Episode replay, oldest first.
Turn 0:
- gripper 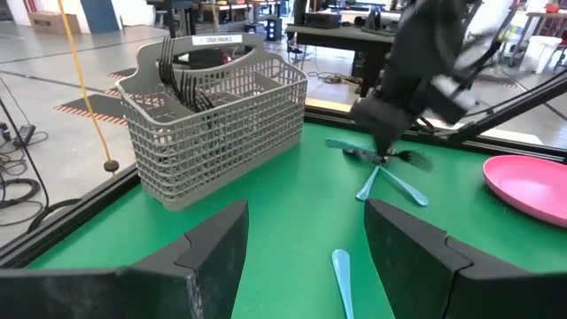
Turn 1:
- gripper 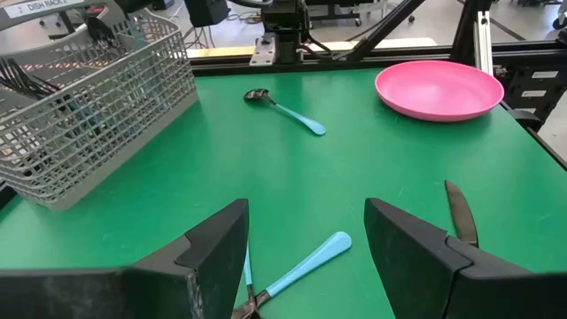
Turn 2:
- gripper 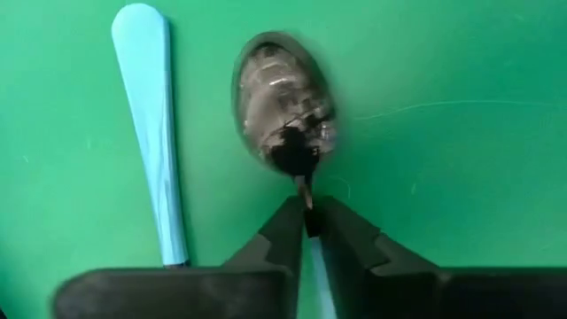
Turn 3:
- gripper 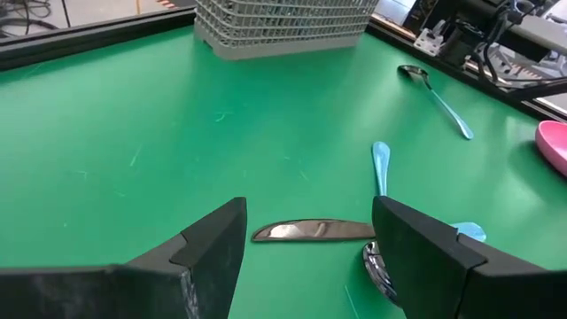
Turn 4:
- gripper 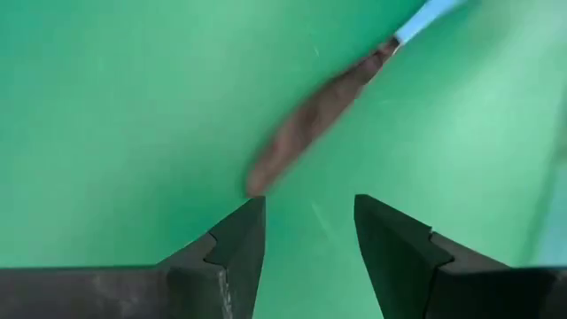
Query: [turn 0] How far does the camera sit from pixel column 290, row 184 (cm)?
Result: around 46.7 centimetres
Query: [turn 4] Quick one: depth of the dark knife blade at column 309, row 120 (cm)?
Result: around 15.3 centimetres
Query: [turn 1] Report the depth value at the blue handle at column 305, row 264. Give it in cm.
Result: around 27.9 centimetres
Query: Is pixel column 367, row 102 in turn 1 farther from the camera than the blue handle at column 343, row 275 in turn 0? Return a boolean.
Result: true
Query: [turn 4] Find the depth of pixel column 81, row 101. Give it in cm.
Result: around 12.2 centimetres
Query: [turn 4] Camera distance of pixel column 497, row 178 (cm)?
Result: around 19.6 centimetres
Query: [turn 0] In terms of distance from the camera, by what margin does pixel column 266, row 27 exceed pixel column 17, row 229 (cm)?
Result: around 315.8 centimetres
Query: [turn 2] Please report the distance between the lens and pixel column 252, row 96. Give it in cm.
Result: around 8.6 centimetres
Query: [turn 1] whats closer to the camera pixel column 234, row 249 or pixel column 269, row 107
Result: pixel column 234, row 249
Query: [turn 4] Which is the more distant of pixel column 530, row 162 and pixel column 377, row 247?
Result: pixel column 530, row 162
